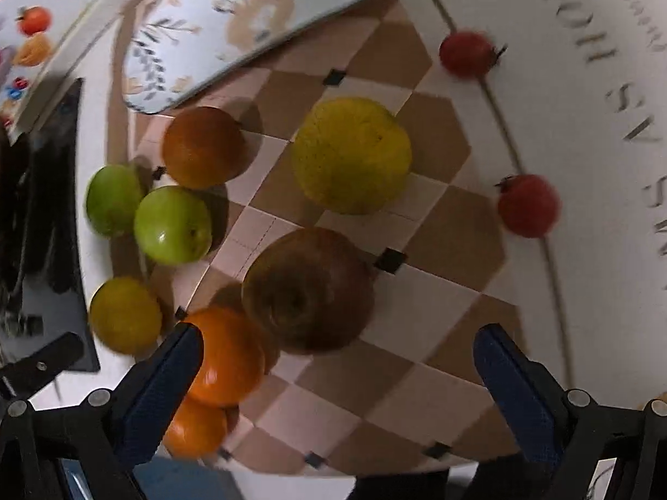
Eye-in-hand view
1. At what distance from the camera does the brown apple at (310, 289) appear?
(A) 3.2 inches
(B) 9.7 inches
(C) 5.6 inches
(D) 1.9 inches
C
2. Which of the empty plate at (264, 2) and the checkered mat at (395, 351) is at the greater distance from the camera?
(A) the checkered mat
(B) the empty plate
B
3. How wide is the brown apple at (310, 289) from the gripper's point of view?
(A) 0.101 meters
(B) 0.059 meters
B
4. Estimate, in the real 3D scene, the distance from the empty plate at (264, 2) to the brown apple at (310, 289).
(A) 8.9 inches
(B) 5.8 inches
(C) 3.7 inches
A
